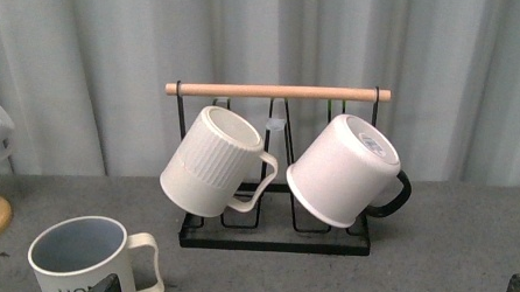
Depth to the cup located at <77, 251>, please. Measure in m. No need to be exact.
around 0.44 metres
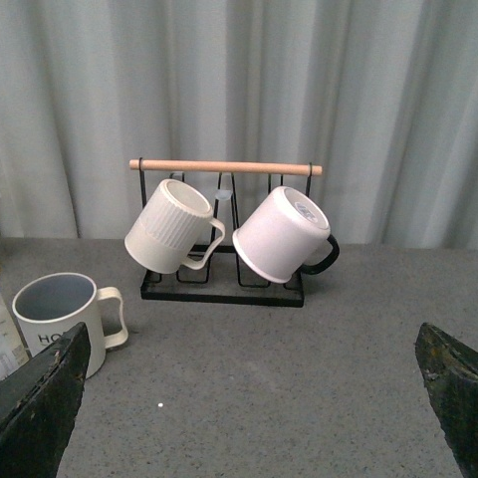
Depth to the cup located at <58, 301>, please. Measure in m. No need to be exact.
around 0.45 metres
